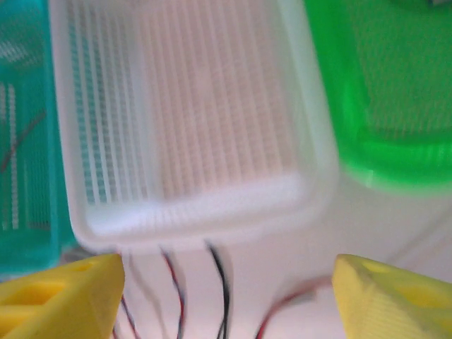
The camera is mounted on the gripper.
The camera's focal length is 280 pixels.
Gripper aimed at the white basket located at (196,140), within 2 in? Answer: no
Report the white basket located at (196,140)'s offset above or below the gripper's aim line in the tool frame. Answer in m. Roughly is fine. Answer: down 0.05 m
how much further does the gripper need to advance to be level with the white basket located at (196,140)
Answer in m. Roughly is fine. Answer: 0.26 m
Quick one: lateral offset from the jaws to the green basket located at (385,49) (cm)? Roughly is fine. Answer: right 15 cm
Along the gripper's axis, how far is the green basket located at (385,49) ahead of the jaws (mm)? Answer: 222 mm
